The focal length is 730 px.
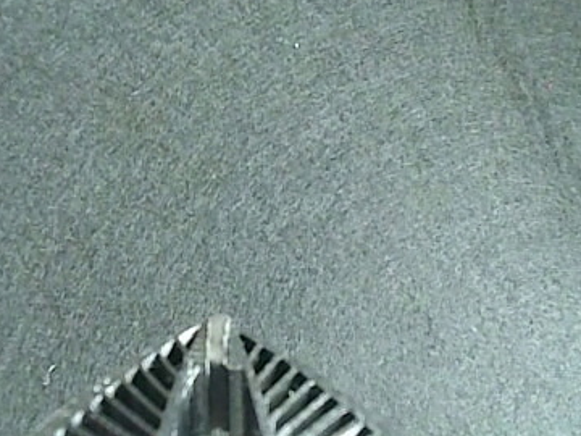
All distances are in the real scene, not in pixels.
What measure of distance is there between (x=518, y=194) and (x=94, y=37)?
126 mm

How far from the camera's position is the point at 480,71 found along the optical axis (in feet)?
0.746

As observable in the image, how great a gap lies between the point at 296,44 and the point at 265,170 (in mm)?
44

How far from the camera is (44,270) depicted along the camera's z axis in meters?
0.167

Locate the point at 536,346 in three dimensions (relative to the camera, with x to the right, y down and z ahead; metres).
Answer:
(0.065, 0.034, 0.193)

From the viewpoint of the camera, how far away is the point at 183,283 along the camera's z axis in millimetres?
174

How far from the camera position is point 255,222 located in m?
0.186

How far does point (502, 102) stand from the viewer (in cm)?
22.4

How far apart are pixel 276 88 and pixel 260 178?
2.9 cm

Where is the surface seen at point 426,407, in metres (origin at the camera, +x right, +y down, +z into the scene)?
(0.033, 0.046, 0.179)

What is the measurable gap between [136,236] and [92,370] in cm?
3.3

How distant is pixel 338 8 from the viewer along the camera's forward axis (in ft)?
0.732

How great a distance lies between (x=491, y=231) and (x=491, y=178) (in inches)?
0.67

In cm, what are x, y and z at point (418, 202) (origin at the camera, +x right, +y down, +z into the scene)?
(3.5, -0.4, 20.2)

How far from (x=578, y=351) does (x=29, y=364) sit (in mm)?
137

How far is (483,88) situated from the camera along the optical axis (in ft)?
0.739

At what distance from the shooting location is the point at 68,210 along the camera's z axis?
6.84 inches

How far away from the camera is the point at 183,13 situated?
20.7 cm
